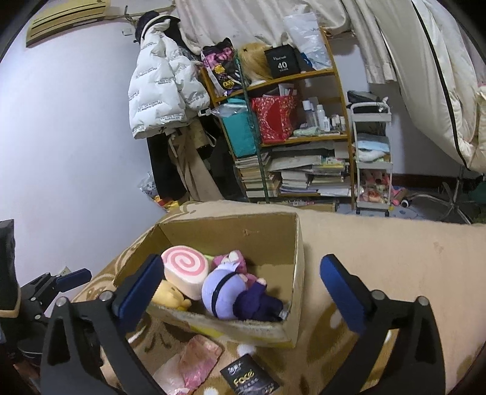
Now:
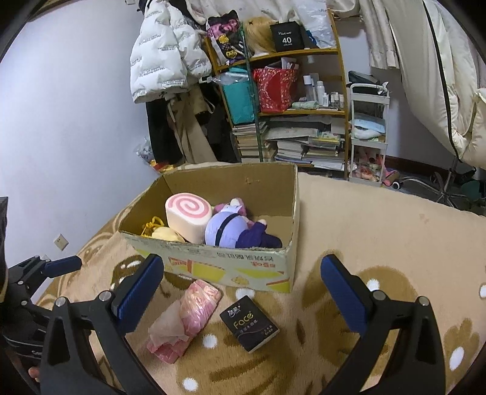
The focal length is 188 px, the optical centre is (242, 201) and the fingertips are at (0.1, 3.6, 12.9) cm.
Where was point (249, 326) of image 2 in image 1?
[250, 384]
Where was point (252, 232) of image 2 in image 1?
[250, 295]
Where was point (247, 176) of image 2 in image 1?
[244, 227]
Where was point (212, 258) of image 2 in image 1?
[207, 324]
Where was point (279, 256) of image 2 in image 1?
[276, 330]
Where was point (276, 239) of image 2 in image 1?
[276, 301]
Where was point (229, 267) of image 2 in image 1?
[226, 331]
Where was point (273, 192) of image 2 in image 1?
[275, 242]
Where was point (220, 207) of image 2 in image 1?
[218, 261]
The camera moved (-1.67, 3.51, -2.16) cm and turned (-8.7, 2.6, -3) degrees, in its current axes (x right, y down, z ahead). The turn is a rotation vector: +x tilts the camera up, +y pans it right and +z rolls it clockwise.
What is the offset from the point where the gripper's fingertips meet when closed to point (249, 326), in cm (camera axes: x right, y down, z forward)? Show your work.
In image 1: (250, 384)
Lens distortion: too large to triangulate
Estimated depth ≈ 18.4 cm
Right of the camera ≈ 0.9 cm
Down from the camera ≈ 14.6 cm
Offset = (right, down, depth) - fingertips = (0.9, 14.6, 18.4) - (0.1, 3.6, 12.9) = (0.8, 11.0, 5.5) cm
If I closed now, would that point be between the fingertips? no
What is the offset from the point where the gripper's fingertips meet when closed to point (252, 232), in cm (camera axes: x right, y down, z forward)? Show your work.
In image 1: (250, 295)
Lens distortion: too large to triangulate
Estimated depth ≈ 22.1 cm
Right of the camera = (x - centre x) × depth / focal length = (252 - 242) × 22.1 / 188 = 1.2 cm
Down from the camera = (y - centre y) × depth / focal length = (232 - 201) × 22.1 / 188 = 3.6 cm
Offset = (right, down, depth) - fingertips = (1.2, 3.6, 22.1) - (0.1, 3.6, 12.9) = (1.1, 0.0, 9.2) cm
If I closed now, would that point be between the fingertips? no
